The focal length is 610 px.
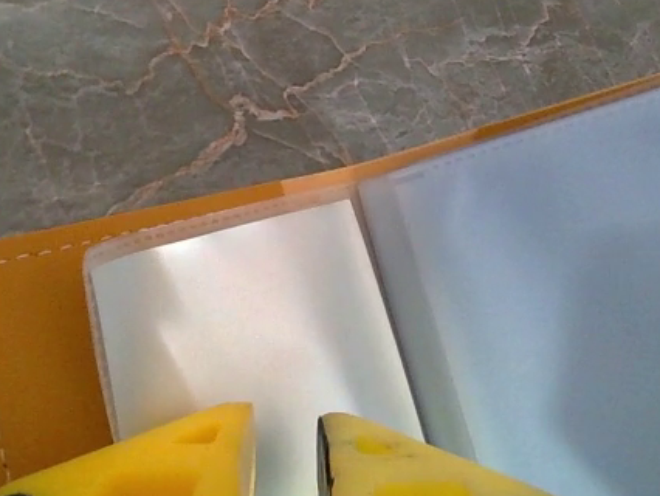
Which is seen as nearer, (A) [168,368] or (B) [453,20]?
(A) [168,368]

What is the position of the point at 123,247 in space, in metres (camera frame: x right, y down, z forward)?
(-0.032, 0.000, 0.092)

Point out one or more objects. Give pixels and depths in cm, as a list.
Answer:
- grey marbled bench (257,3): 11.8 cm

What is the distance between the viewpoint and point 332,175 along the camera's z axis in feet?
0.397

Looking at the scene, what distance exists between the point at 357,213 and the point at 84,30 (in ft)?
0.194

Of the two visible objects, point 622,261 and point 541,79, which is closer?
point 622,261

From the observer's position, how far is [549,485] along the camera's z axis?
0.378 ft

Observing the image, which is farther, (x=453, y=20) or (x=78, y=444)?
(x=453, y=20)

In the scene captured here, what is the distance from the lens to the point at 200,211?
0.104 m

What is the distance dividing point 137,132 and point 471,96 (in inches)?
3.31

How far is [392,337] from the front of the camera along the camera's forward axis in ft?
0.387

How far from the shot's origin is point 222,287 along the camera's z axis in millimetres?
98

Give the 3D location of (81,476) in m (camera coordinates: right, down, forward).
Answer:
(-0.030, 0.027, 0.072)

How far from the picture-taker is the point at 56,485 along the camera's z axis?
0.229ft

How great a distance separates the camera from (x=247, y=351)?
99 mm

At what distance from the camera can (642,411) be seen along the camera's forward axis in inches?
4.31

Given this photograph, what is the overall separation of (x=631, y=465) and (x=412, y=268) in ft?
0.165

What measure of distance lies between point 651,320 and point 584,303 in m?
0.010
